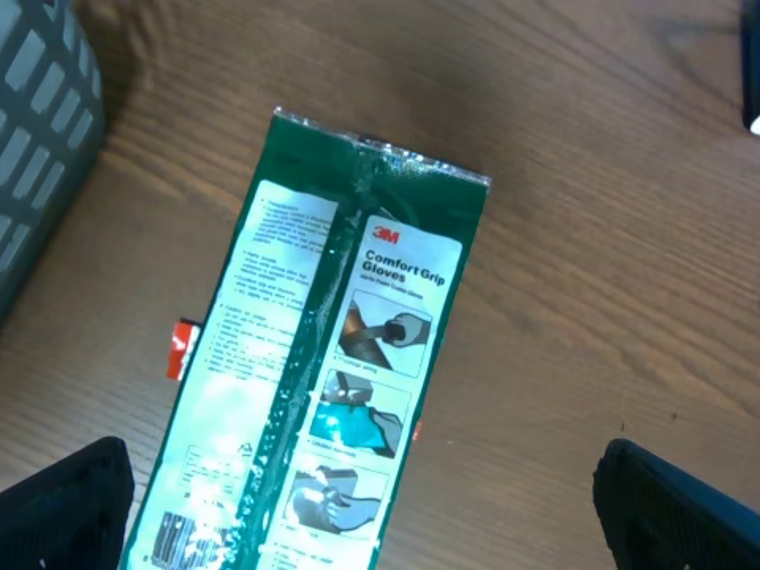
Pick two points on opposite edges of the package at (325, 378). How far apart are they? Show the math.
Real size ~ 13.3 cm
Edge pixels: (200, 337), (419, 410)
Apparent size = sqrt((419 - 200)**2 + (410 - 337)**2) = 231 px
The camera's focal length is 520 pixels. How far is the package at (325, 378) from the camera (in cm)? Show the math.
Distance from the camera = focal length * real size / apparent size = 520 * 13.3 / 231 = 29.9 cm
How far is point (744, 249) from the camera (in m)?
0.363
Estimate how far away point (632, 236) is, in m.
0.353
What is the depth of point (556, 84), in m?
0.361
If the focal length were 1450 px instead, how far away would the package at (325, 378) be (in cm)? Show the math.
Distance from the camera = focal length * real size / apparent size = 1450 * 13.3 / 231 = 83.5 cm
